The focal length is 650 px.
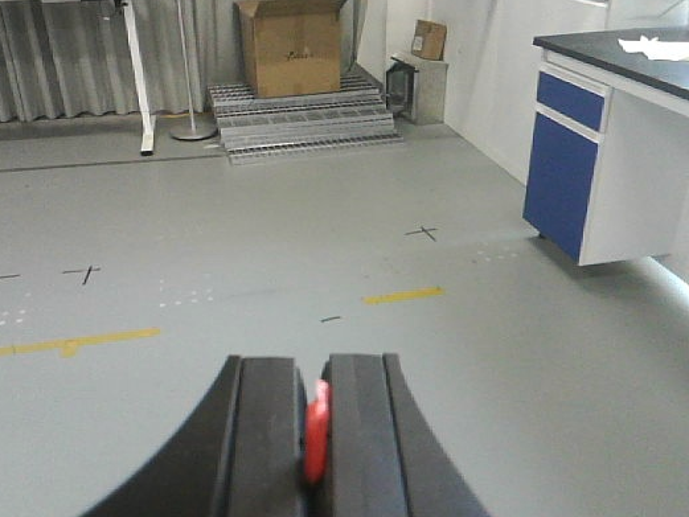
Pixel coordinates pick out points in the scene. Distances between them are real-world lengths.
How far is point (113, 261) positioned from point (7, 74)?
1.959 meters

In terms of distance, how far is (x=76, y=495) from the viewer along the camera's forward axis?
1.415m

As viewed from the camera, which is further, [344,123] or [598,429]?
[344,123]

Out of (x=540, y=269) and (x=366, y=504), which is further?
(x=540, y=269)

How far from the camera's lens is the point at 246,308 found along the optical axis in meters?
2.050

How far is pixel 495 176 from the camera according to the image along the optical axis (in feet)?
9.894

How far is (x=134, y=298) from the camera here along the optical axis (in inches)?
82.83

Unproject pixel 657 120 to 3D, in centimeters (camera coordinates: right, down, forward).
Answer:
(90.1, -39.8, 192.5)

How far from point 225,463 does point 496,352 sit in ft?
6.052

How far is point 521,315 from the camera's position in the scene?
2028mm

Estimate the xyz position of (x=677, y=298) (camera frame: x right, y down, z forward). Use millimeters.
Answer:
(1040, 122, 2113)

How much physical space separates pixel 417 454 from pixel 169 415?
1634mm

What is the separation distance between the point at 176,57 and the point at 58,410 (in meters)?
2.665

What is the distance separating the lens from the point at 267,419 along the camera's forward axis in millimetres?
98

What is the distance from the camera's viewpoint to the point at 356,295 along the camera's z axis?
2.126 m

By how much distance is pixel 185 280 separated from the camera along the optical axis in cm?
219.9

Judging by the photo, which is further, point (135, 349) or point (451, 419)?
point (135, 349)

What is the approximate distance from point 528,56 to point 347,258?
122.6cm

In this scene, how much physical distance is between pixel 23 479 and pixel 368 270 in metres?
1.227

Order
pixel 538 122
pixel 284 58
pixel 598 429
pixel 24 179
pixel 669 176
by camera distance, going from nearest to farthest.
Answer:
pixel 598 429
pixel 669 176
pixel 538 122
pixel 24 179
pixel 284 58

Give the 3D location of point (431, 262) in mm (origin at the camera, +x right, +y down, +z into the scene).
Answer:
(308, 13, 2316)

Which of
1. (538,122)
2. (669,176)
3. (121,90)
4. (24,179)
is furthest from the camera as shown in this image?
(121,90)

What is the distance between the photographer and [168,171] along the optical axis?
310.0 centimetres
